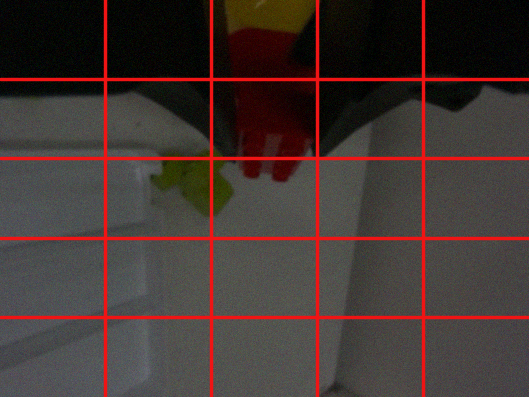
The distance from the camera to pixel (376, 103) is 8.4 cm.
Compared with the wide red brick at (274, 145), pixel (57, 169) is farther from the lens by 13.1 cm.
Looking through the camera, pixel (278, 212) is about 50.6 cm away.
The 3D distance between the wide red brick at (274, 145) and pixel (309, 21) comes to 6.0 cm.
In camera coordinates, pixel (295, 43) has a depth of 14.7 cm.
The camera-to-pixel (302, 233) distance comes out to 56.1 cm.
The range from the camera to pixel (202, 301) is 41.3 cm.
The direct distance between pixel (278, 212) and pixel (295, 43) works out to 37.1 cm.
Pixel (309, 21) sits 14.7 cm from the camera.
